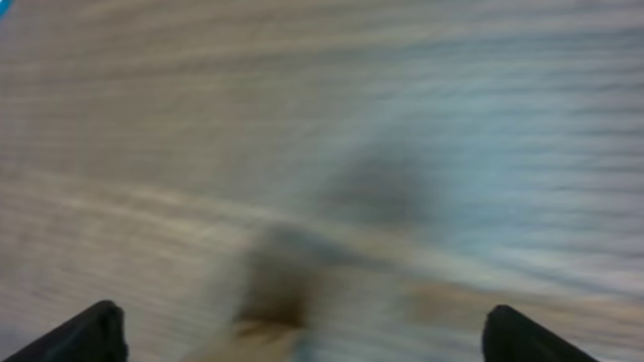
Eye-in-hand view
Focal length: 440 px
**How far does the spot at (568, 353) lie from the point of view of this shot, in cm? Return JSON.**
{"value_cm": 7.2}

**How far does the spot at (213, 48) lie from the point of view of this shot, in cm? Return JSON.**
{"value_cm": 19.1}

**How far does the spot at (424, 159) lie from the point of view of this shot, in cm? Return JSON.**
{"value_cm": 17.2}

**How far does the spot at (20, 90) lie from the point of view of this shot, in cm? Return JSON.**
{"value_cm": 20.5}

